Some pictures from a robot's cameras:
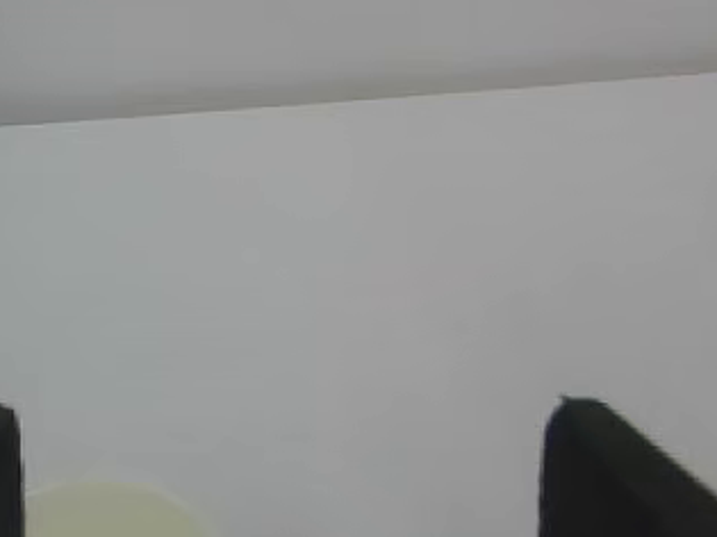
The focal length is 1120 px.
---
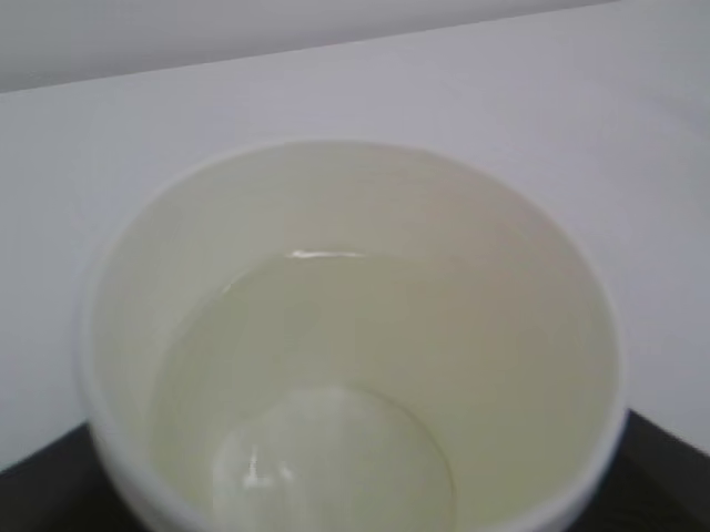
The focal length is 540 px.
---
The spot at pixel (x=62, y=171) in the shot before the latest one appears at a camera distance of 52 cm.
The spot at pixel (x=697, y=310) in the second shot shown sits 19 cm from the camera.
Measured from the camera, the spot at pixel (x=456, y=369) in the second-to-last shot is 45 cm away.
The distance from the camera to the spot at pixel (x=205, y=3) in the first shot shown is 55 cm.
